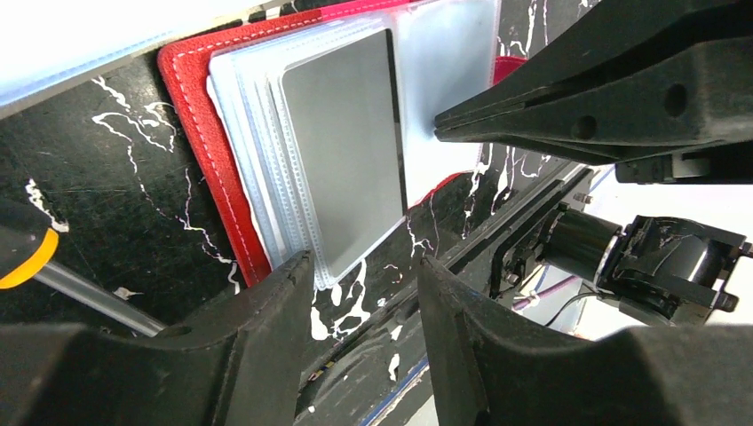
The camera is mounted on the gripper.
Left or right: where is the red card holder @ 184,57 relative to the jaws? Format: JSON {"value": "left"}
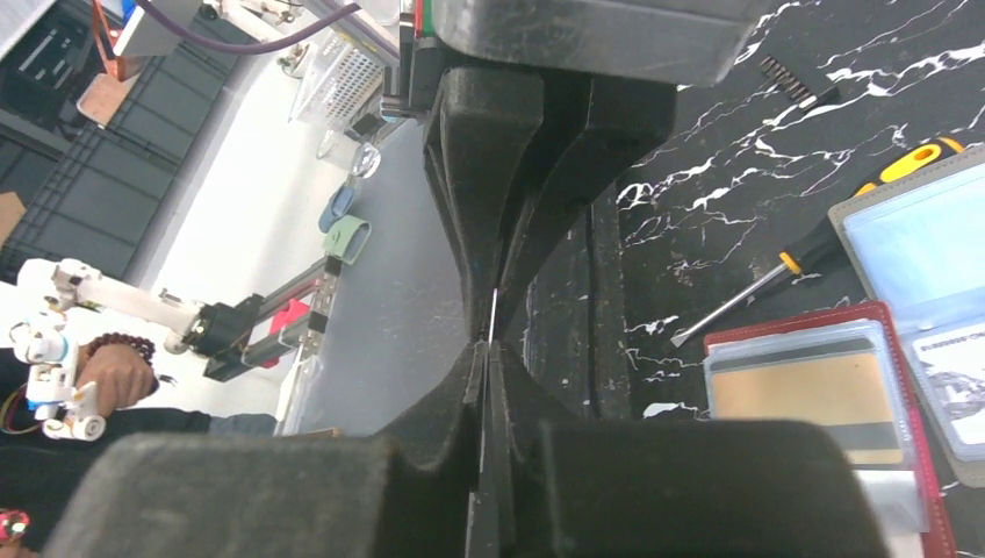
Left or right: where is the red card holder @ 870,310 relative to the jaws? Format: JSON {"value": "right"}
